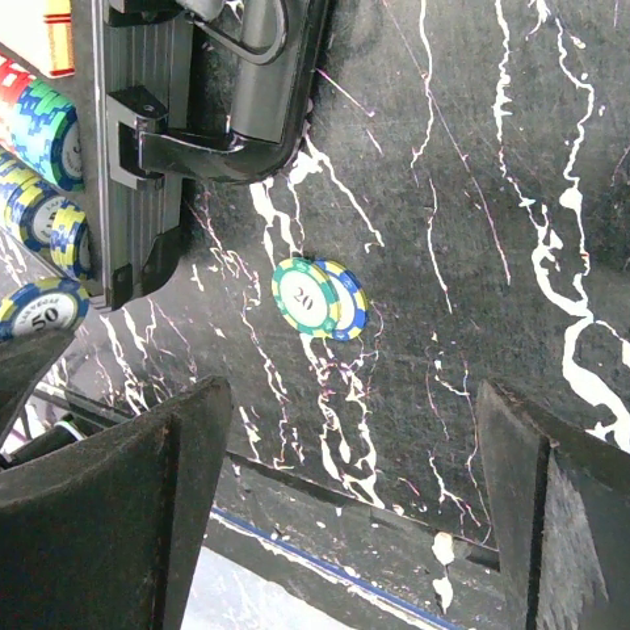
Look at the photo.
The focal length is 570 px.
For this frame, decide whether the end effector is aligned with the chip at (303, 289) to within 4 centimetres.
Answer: no
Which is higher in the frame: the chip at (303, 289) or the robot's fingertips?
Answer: The chip at (303, 289) is higher in the frame.
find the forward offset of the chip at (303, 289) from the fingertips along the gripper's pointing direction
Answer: About 97 millimetres, forward only.
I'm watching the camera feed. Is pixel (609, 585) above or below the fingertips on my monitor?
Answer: Pixel (609, 585) appears below the fingertips in the photo.
